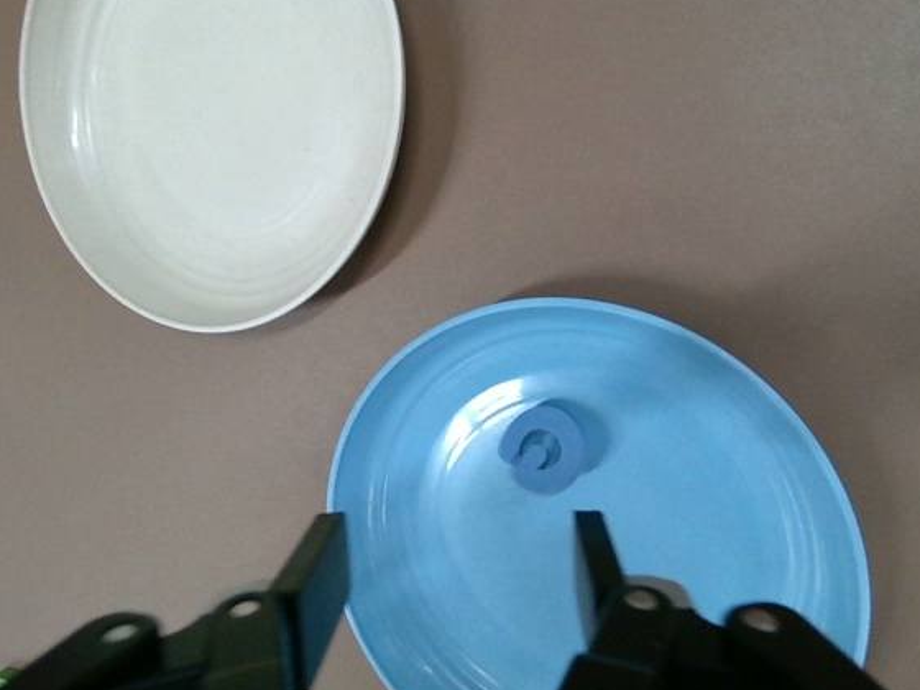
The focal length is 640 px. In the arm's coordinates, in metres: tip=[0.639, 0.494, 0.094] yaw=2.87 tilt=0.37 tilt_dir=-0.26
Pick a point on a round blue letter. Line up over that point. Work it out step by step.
Round blue letter: at (549, 449)
Where the gripper would land: (554, 435)
Offset right in the picture ≈ -0.003 m
Offset up in the picture ≈ -0.006 m
Picture right, in the arm's axes = (cos(yaw), sin(yaw)) = (cos(2.87), sin(2.87)) = (-0.963, 0.268)
Picture up, in the arm's axes = (-sin(yaw), cos(yaw)) = (-0.268, -0.963)
Move = offset right × picture right + offset up × picture up = -0.003 × (-0.963, 0.268) + (-0.006) × (-0.268, -0.963) = (0.004, 0.005) m
Goal = tip + move = (0.639, 0.494) + (0.004, 0.005) = (0.643, 0.499) m
Length of the move = √(0.004² + 0.005²) = 0.006 m
Lined up before moving (within 0.02 m)? 0.006 < 0.02, so yes
